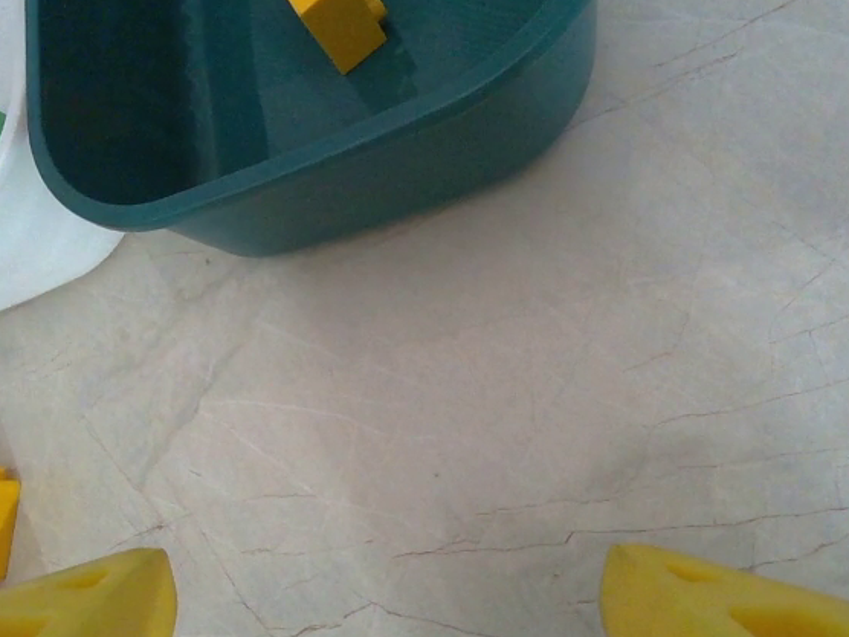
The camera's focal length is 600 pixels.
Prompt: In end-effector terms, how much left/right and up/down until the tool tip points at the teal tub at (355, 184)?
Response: 0.007 meters to the left; 0.044 meters up.

